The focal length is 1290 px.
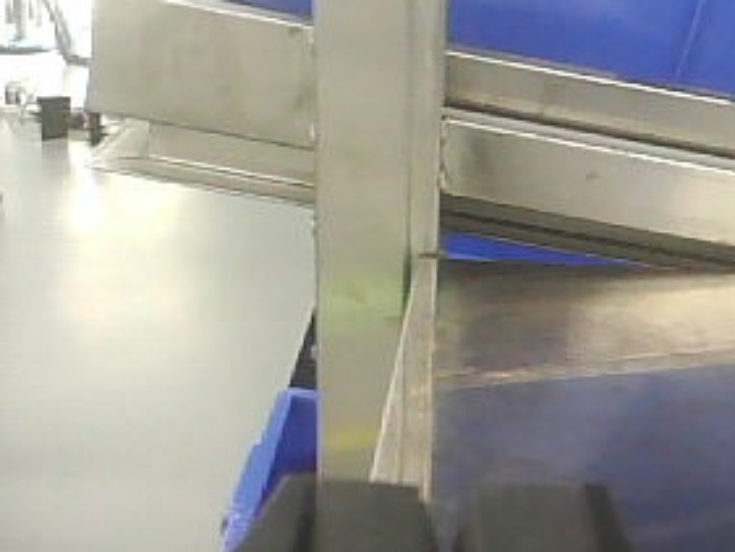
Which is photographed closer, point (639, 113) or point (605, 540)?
point (605, 540)

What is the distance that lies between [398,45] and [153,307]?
210.5 cm

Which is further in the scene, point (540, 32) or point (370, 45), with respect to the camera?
point (540, 32)

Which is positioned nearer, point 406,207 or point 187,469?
point 406,207

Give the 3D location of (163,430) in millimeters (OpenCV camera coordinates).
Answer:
(-338, 256, 2152)

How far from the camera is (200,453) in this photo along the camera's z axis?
6.797 feet

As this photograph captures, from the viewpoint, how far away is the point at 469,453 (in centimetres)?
45.2

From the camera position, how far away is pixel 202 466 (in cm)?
203.4

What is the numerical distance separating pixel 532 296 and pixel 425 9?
14.7 cm

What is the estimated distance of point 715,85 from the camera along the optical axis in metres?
0.75

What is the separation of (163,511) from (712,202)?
4.556ft

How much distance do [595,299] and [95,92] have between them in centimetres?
28.7

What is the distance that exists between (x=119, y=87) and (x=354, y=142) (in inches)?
5.57

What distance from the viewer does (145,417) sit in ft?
7.20

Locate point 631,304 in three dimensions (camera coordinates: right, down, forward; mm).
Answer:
(126, 14, 612)

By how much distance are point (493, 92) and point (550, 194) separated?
0.07 m

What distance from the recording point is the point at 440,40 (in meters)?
0.62

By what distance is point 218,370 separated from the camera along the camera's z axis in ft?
7.80

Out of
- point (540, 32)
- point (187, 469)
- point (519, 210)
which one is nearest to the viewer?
point (519, 210)

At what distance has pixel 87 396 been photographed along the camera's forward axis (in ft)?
7.46

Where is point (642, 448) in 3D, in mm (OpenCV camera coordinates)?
(100, 63, 468)

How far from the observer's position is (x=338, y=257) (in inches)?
25.37

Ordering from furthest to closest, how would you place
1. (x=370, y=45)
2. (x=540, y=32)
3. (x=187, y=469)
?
1. (x=187, y=469)
2. (x=540, y=32)
3. (x=370, y=45)
